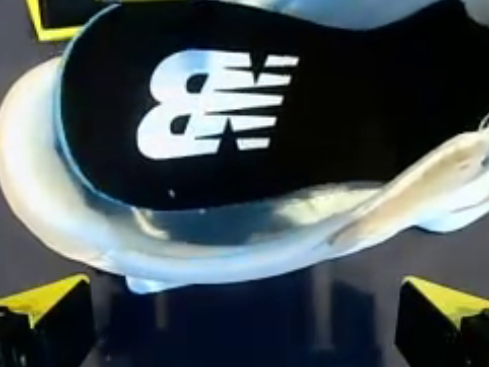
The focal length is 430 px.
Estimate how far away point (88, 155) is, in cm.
9.5
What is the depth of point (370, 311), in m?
0.19
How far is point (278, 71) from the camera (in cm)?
13.3
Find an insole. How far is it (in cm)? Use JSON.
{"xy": [199, 102], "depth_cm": 11.6}
